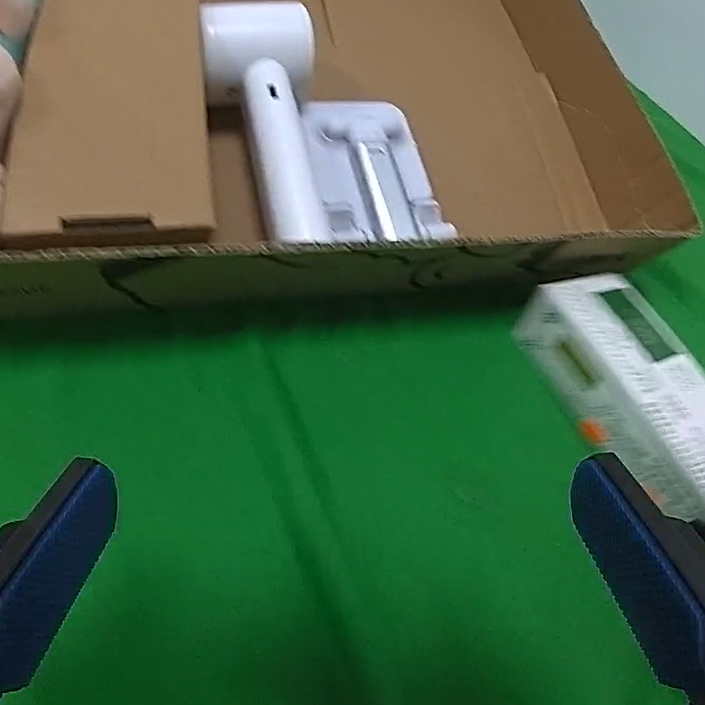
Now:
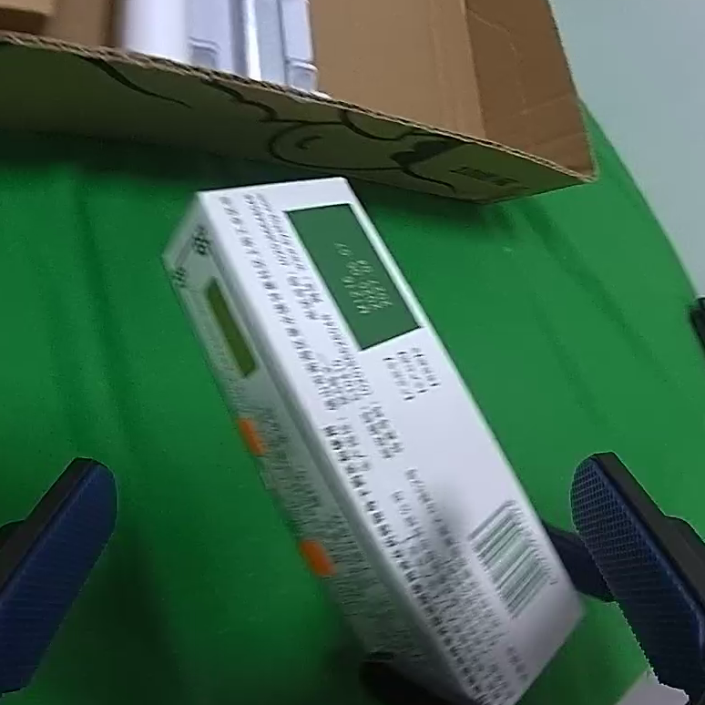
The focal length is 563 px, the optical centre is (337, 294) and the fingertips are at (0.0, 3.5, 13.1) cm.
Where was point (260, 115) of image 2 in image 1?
[397, 263]
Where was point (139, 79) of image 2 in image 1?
[295, 259]
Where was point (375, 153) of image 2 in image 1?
[500, 265]
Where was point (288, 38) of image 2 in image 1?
[407, 183]
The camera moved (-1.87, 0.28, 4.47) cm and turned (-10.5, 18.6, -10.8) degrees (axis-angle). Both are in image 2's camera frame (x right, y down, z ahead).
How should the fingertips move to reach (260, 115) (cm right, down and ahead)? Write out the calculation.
In image 1: (397, 263)
Lens distortion: too large to triangulate
Depth by eye ≈ 18.5 cm
Right of the camera ≈ -2.6 cm
Down from the camera ≈ -6.1 cm
From the fingertips = (right, down, depth) - fingertips = (-2.6, -6.1, 18.5) - (0.0, 3.5, 13.1) = (-2.6, -9.6, 5.4) cm
Is that point where the fingertips would close? no
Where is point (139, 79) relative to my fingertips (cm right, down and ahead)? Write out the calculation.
In image 1: (295, 259)
Lens distortion: too large to triangulate
Depth by eye ≈ 14.9 cm
Right of the camera ≈ -5.8 cm
Down from the camera ≈ -6.3 cm
From the fingertips = (right, down, depth) - fingertips = (-5.8, -6.3, 14.9) - (0.0, 3.5, 13.1) = (-5.8, -9.8, 1.8) cm
Is that point where the fingertips would close? no
